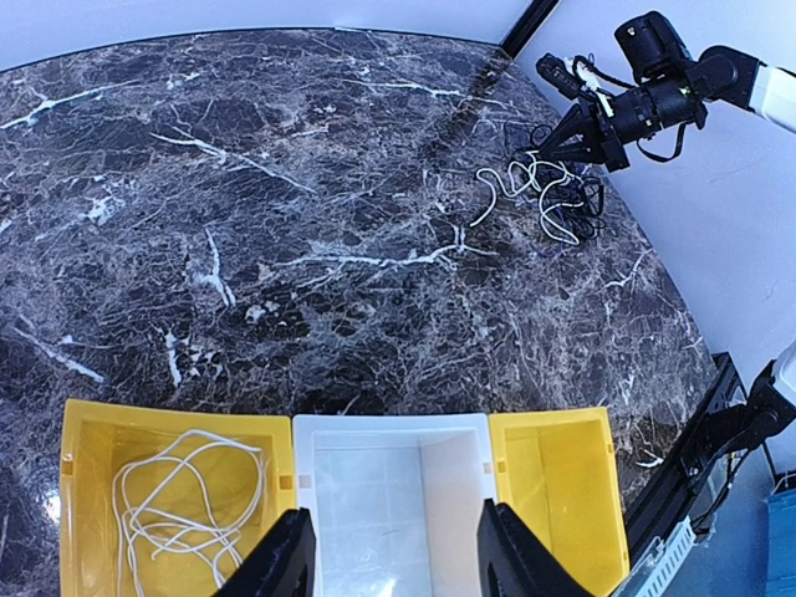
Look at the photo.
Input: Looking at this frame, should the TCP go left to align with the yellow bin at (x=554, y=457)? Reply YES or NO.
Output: NO
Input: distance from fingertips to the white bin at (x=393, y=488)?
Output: 0.213 m
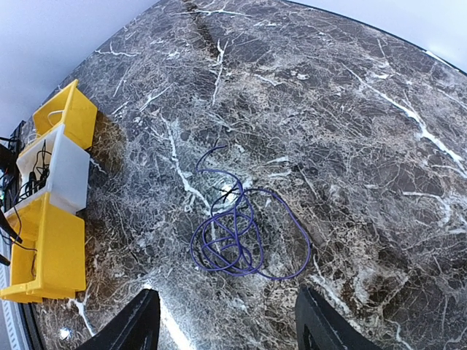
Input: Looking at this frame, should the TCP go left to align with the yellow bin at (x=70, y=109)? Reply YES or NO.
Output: YES
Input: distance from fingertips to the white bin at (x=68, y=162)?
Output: 0.330 m
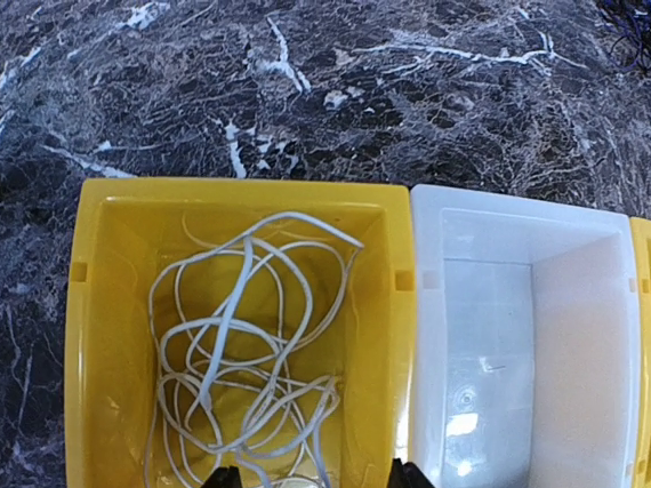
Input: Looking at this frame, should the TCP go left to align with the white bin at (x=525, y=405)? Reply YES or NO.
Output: NO
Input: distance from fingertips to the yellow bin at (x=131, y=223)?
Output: 0.113 m
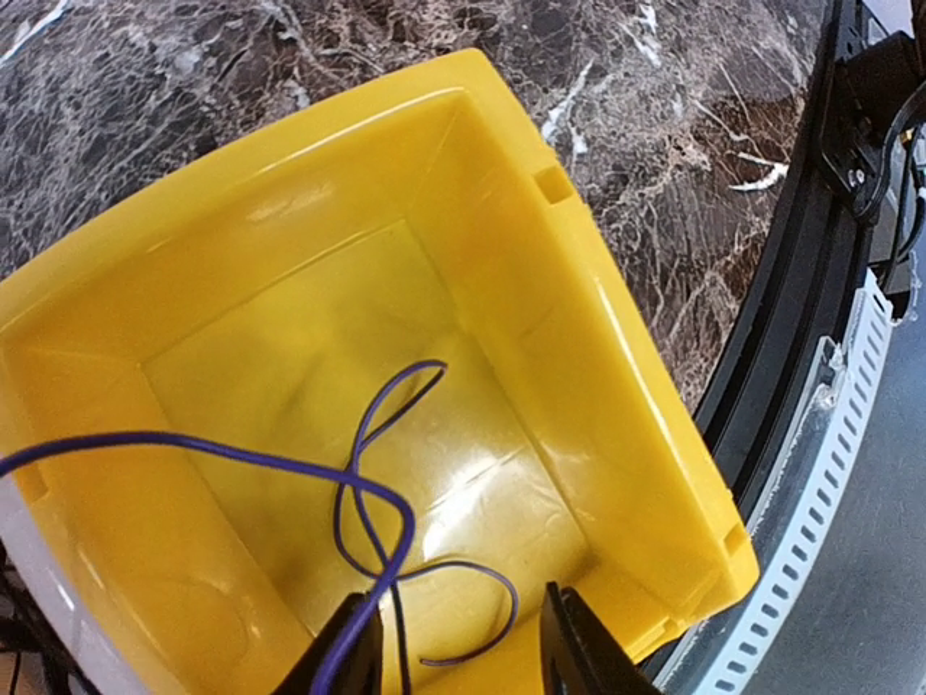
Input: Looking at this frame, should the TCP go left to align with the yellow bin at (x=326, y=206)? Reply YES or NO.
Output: YES
